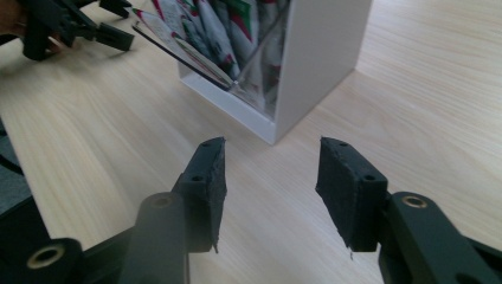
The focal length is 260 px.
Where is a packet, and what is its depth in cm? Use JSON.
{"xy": [218, 40], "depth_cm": 16.7}
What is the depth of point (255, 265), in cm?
16.2
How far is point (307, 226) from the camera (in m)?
0.172
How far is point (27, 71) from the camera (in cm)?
33.7
